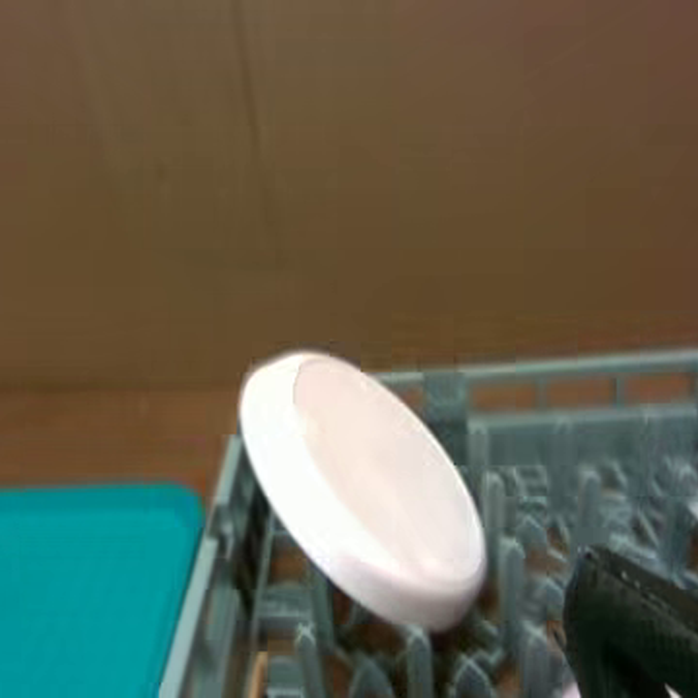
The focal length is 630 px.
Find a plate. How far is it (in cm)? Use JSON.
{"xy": [363, 491], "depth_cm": 33.4}
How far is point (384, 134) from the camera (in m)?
0.545
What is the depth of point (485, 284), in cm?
59.1
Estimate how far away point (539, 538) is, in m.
0.412
